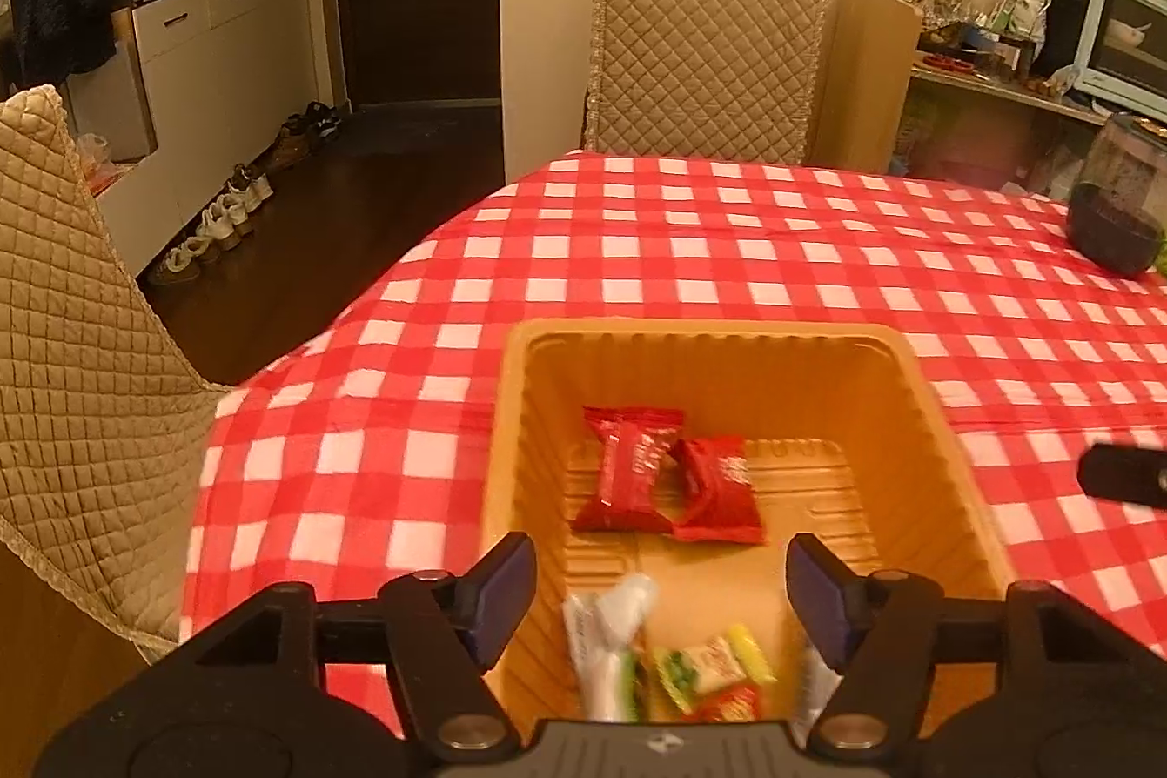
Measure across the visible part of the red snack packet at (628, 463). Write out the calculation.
Physical size: about 6.1 cm
Endpoints: (622, 530), (634, 408)
Size in the image = sqrt((634 - 622)^2 + (530 - 408)^2) = 123 px
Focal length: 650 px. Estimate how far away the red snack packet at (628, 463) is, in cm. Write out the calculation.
Distance = focal length * physical size / size in the image = 650 * 6.1 / 123 = 32.2 cm
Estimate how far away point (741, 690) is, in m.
0.246
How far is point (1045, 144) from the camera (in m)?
1.262
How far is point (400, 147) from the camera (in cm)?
247.3
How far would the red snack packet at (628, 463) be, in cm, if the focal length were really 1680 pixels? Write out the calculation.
Distance = focal length * physical size / size in the image = 1680 * 6.1 / 123 = 83.3 cm
